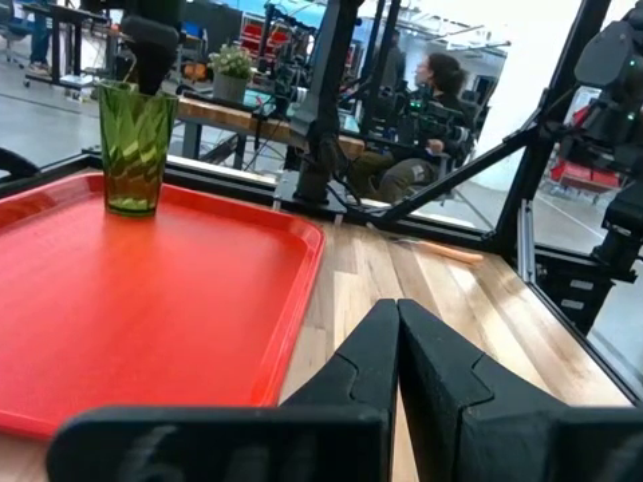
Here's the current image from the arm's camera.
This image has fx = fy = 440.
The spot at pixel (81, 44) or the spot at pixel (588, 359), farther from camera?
The spot at pixel (81, 44) is farther.
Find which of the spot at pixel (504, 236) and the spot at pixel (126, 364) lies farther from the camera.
Farther: the spot at pixel (504, 236)
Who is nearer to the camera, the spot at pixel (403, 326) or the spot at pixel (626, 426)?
The closer one is the spot at pixel (626, 426).
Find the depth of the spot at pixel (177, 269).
Looks like 49.3 centimetres.
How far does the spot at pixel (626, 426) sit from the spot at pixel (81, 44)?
It comes to 637.6 centimetres.
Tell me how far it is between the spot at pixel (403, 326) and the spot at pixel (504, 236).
roughly 74.7 centimetres
